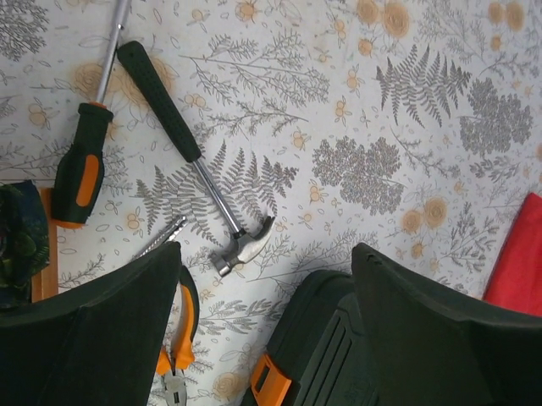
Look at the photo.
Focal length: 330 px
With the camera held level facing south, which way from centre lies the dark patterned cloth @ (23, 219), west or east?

east

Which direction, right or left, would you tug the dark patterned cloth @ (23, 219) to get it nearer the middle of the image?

right

